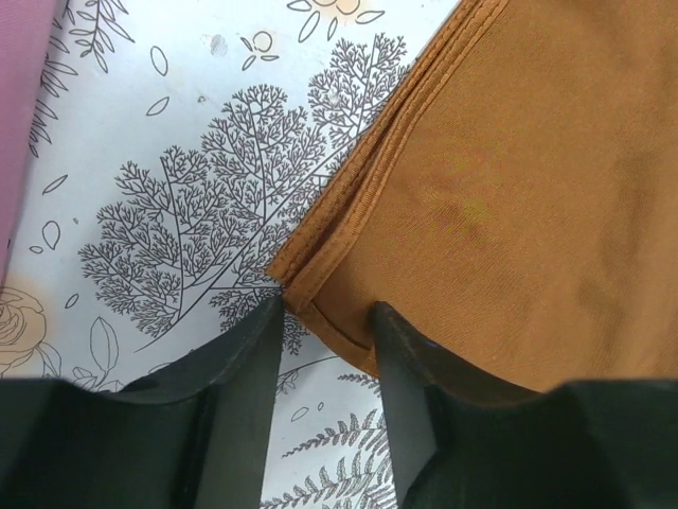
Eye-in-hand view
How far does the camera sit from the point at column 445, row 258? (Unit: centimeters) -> approx. 16.3 cm
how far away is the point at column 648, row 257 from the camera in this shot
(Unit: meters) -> approx. 0.195 m
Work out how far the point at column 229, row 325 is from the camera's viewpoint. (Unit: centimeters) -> approx. 14.9 cm
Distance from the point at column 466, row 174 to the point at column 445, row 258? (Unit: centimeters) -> approx. 3.3 cm
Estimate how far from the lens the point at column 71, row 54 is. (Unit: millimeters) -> approx. 108 mm
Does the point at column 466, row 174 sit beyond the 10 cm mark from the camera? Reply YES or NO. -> YES
